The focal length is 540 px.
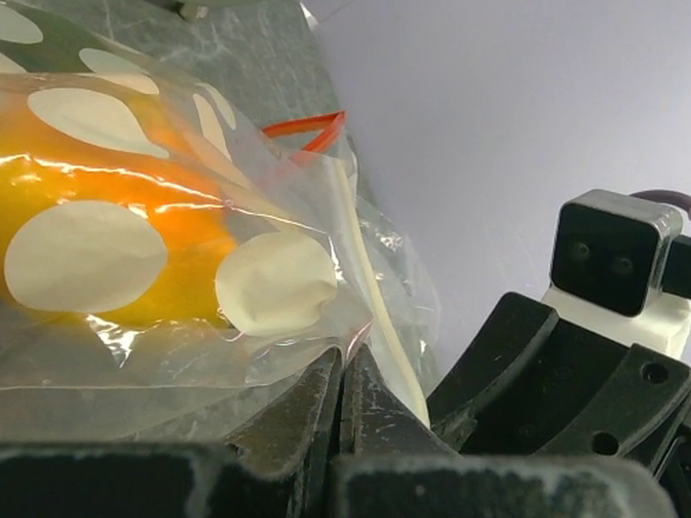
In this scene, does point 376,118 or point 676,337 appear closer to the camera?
point 676,337

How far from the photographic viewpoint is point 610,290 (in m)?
0.207

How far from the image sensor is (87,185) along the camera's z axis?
159 mm

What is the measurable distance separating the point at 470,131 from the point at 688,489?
0.558 metres

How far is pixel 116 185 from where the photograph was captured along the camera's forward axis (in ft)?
0.536

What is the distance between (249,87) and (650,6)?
469 mm

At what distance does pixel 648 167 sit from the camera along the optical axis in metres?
0.611

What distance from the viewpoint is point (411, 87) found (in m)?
0.748

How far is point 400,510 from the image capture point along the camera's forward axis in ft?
0.105

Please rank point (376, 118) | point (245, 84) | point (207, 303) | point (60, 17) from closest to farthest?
point (207, 303)
point (60, 17)
point (245, 84)
point (376, 118)

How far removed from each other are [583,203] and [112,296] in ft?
0.563

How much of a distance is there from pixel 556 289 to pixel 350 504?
0.217 m

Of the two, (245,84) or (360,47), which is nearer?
(245,84)

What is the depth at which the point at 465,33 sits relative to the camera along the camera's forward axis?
2.352ft

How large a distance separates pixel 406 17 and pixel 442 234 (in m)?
0.303

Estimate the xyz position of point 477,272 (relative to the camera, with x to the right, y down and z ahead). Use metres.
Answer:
(0.172, 0.018, 0.697)

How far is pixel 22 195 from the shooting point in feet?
0.493

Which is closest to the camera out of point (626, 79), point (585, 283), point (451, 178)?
point (585, 283)

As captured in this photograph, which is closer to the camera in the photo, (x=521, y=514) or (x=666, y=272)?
(x=521, y=514)

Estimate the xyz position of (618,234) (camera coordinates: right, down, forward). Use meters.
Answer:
(0.103, -0.009, 0.199)

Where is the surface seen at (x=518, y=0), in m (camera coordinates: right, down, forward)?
(0.219, -0.325, 0.687)

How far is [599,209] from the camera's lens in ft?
0.661

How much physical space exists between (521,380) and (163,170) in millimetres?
144
